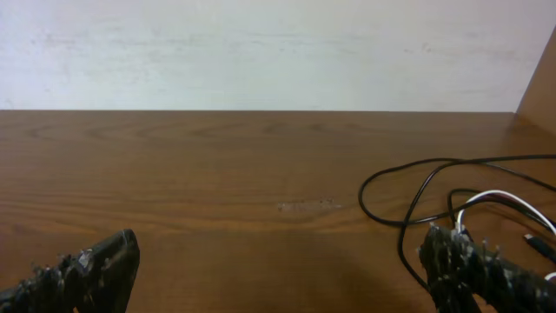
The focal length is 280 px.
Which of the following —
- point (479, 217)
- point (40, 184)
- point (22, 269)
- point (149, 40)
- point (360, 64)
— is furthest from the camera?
point (360, 64)

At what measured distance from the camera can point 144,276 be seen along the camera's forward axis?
27.0 cm

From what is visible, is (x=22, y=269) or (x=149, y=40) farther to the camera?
(x=149, y=40)

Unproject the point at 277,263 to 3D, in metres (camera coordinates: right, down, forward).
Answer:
(0.002, 0.109, 0.286)

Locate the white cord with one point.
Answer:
[495, 191]

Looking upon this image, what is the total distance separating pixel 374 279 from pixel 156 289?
0.677ft

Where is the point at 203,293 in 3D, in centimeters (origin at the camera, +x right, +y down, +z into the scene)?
(-6.6, 12.6, 25.6)

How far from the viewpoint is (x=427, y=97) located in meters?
0.62

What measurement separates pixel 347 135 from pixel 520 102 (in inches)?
17.14

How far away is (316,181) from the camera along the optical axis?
404 millimetres

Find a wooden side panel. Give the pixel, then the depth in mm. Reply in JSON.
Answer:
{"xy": [541, 83], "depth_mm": 577}

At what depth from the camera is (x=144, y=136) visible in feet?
1.66

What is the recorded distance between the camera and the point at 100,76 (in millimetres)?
569

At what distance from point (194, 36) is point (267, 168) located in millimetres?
305

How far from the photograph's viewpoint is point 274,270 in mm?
278

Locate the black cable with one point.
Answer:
[408, 188]

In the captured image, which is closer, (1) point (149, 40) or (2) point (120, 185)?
(2) point (120, 185)

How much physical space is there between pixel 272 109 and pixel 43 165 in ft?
1.36

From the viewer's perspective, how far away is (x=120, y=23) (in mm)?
520

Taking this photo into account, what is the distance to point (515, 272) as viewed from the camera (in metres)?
0.07
